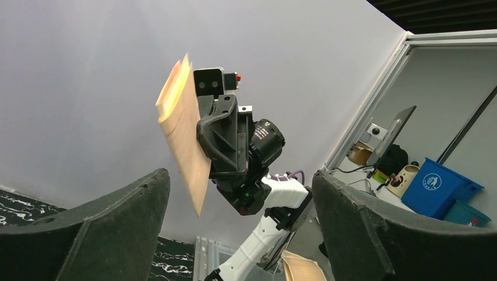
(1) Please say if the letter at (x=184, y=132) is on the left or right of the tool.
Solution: left
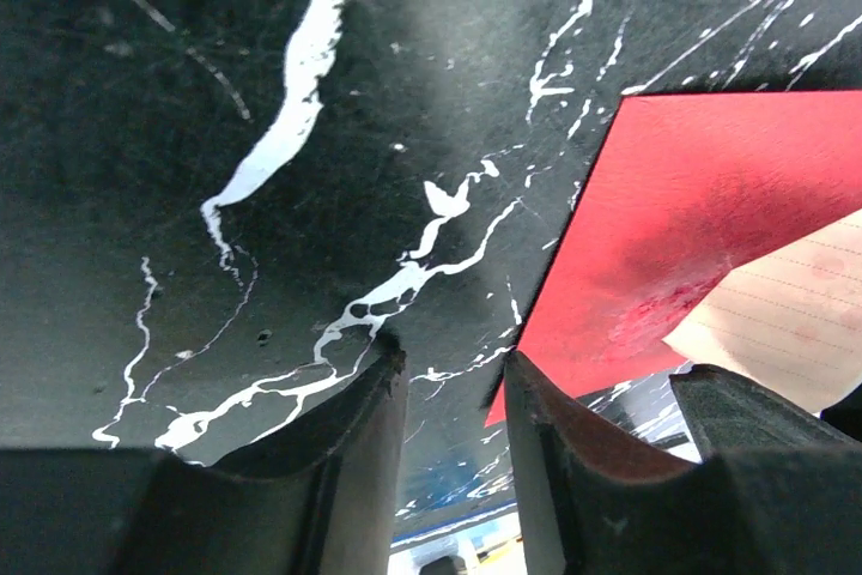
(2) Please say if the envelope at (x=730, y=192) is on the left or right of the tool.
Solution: right
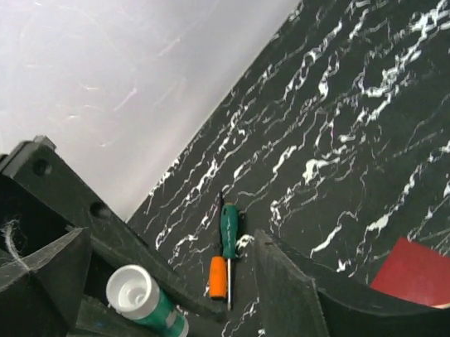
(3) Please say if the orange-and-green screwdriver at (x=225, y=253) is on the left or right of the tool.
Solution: right
